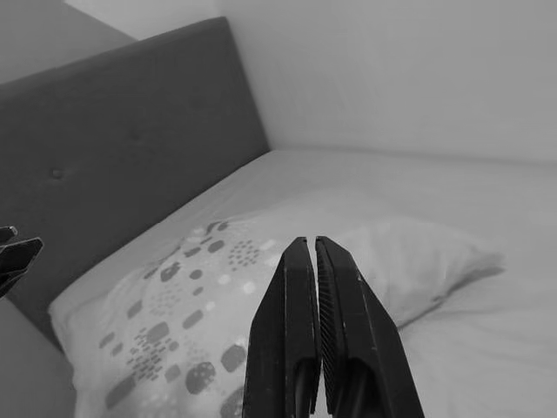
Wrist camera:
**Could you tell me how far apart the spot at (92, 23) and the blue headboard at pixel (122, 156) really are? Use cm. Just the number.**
34.2

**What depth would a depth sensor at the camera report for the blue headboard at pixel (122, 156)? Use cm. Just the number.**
91.0

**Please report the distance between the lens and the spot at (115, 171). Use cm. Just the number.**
90.4

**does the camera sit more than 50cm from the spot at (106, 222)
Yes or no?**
Yes

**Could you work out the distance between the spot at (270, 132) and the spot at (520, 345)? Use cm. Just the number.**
92.3

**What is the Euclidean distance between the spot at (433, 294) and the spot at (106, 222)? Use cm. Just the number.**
78.2

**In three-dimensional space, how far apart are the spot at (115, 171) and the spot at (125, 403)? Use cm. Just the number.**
64.0

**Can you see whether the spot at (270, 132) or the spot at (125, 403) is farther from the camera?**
spot at (270, 132)

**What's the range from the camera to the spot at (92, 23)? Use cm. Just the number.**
89.0

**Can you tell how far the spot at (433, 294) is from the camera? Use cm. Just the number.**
50.5

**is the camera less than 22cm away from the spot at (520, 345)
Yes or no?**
No

